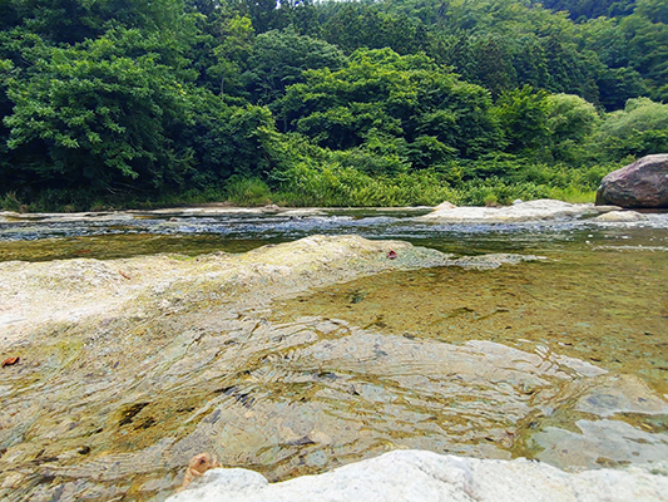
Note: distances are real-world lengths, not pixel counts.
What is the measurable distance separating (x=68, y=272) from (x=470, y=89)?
30.0 metres

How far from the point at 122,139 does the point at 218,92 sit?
15.1 meters

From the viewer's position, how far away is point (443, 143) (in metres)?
26.4

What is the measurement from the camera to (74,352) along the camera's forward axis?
232 cm

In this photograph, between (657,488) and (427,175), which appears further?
(427,175)

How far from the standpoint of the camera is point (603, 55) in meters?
48.9

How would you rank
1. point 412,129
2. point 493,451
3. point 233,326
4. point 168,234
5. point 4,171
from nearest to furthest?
point 493,451, point 233,326, point 168,234, point 4,171, point 412,129

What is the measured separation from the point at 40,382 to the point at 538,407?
2650 mm

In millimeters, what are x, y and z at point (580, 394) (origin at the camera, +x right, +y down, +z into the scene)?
(1204, 700, 1699)

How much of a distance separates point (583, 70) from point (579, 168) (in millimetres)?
31459

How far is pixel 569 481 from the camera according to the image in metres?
1.09

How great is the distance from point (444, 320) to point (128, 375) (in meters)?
2.19

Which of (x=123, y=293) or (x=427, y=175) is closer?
(x=123, y=293)

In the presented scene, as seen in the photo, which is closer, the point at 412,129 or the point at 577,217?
the point at 577,217

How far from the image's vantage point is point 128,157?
15937 millimetres

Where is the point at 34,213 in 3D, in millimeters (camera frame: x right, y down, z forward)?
(-12038, -1489, 14035)

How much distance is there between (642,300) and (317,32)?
146 feet

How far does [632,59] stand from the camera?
4699cm

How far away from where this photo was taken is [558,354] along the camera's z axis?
2121mm

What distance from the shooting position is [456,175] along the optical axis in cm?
2417

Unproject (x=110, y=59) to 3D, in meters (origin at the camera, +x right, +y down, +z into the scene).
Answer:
(-10.42, -8.92, 16.30)

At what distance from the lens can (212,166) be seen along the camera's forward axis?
21.2m

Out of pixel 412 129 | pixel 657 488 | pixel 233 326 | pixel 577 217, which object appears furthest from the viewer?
pixel 412 129
